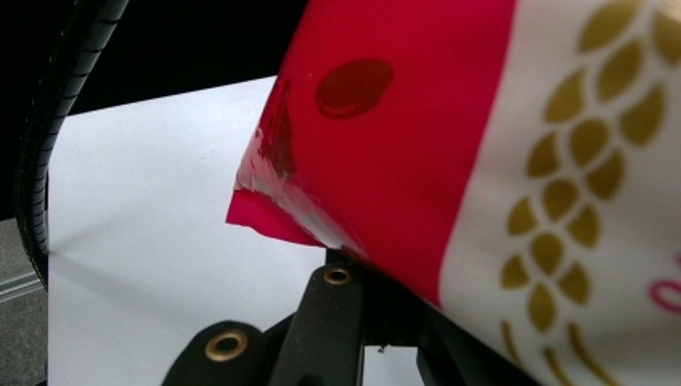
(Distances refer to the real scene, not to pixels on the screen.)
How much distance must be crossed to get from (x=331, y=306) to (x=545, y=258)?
0.04 m

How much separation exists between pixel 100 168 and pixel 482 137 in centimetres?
32.7

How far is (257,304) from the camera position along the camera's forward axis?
18.8 centimetres

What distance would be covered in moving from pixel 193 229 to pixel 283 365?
0.654 ft

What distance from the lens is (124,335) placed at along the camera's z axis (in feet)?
0.57

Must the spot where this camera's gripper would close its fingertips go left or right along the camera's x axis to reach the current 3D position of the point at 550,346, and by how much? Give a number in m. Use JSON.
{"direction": "right", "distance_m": 0.021}

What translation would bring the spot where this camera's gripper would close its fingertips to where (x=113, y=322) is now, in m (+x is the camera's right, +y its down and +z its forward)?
(-0.127, 0.059, 0.068)

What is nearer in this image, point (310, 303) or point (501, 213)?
point (501, 213)

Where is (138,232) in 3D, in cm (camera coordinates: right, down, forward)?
(-13.4, 2.6, 23.1)

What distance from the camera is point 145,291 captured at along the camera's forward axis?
19.5 cm

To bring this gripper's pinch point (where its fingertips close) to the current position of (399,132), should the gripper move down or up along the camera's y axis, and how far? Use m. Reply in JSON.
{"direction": "up", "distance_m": 0.018}

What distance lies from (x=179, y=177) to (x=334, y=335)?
0.837ft

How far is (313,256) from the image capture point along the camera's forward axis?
21.3cm

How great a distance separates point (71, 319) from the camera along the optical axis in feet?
0.60

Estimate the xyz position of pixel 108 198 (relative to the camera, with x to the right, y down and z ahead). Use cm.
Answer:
(-17.3, 0.3, 25.9)

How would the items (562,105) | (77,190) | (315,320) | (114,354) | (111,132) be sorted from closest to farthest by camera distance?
1. (562,105)
2. (315,320)
3. (114,354)
4. (77,190)
5. (111,132)

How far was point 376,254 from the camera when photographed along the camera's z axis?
6.8cm

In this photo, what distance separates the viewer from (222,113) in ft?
1.19

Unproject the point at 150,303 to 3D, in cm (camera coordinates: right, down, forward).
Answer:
(-10.3, 6.0, 19.0)

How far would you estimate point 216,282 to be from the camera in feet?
0.66

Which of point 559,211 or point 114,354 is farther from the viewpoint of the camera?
point 114,354

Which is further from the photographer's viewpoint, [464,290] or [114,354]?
[114,354]

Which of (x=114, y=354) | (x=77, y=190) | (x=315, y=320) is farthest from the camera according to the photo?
(x=77, y=190)

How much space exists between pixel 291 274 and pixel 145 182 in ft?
0.51

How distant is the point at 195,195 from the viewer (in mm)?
260

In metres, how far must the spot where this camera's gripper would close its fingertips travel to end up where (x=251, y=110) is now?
0.29

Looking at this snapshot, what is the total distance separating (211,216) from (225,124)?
134mm
